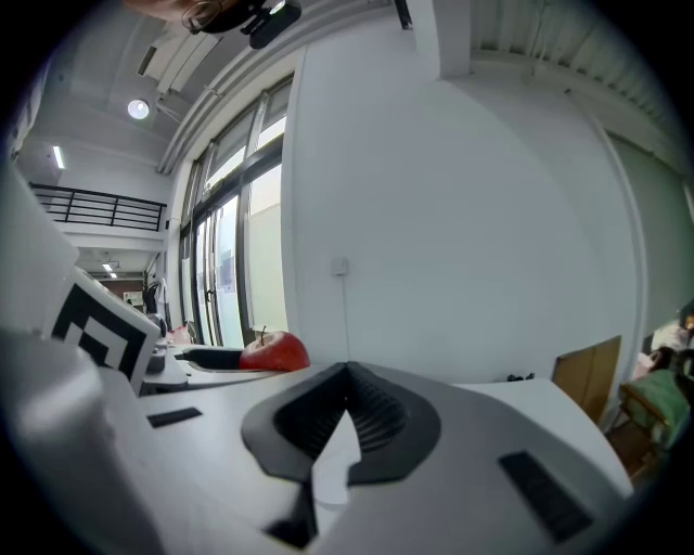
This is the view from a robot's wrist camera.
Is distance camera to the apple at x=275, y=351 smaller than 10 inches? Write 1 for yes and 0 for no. 1
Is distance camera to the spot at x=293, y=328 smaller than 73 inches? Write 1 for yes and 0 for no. 1
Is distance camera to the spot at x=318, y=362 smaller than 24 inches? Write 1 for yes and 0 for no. 0
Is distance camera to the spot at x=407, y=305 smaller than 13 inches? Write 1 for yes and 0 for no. 0
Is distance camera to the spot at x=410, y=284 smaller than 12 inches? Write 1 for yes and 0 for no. 0
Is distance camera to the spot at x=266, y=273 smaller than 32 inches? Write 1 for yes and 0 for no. 0
